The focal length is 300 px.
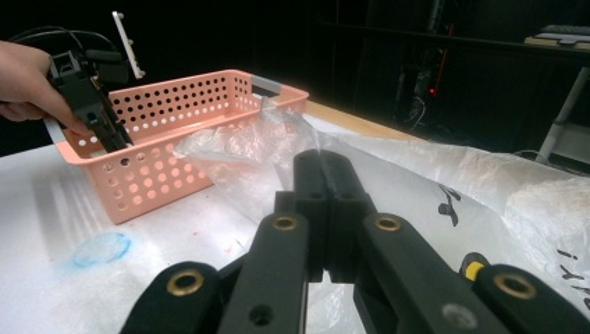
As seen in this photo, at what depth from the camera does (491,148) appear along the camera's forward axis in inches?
61.44

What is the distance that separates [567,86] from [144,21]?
5.306ft

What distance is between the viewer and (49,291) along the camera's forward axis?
24.5 centimetres

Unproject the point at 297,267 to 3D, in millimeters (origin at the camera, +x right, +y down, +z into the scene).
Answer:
(0, 19, 57)

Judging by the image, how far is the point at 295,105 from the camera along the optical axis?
412mm

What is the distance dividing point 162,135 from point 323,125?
27.3 cm

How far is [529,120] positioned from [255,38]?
129.5 centimetres

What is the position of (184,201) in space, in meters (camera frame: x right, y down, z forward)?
(-0.126, 0.039, 0.347)

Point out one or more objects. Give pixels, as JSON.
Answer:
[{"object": "bag", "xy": [237, 149]}]

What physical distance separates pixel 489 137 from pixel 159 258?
5.705 feet

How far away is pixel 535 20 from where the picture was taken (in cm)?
145.9

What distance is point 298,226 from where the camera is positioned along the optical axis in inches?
2.78

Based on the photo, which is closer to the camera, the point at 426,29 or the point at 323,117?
the point at 323,117

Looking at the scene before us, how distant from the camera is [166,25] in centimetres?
102.9

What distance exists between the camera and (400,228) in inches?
2.77

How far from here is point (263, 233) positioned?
2.66 inches

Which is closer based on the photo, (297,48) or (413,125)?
(297,48)

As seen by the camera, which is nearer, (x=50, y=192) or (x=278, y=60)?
(x=50, y=192)
